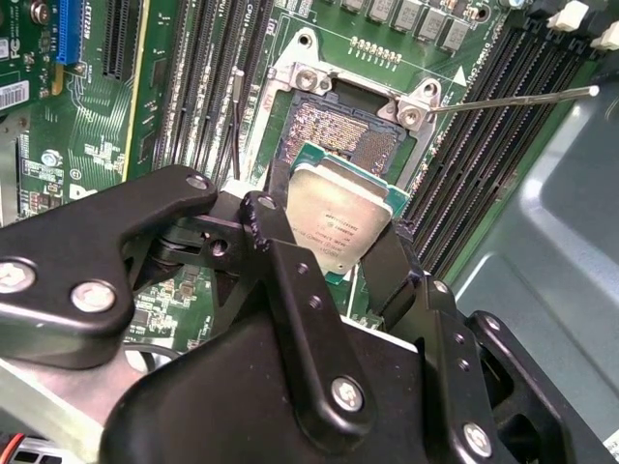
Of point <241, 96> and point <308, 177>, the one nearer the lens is point <308, 177>.
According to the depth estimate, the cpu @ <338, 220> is 145 millimeters from the camera.
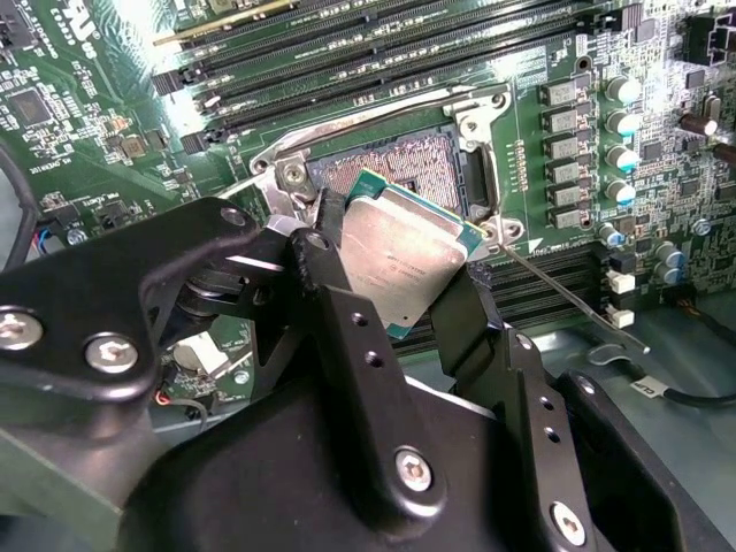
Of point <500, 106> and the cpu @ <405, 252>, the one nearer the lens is the cpu @ <405, 252>.
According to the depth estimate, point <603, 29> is 146 millimeters from the camera.
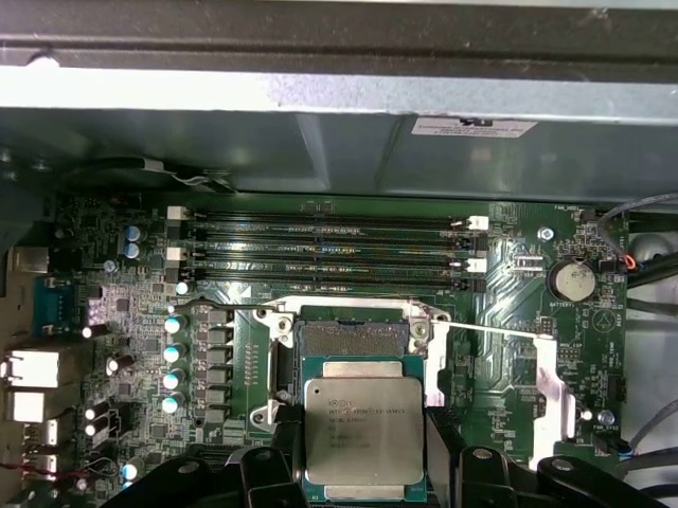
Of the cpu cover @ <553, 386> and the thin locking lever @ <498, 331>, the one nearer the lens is the cpu cover.
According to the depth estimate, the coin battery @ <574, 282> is 211 millimeters from the camera.
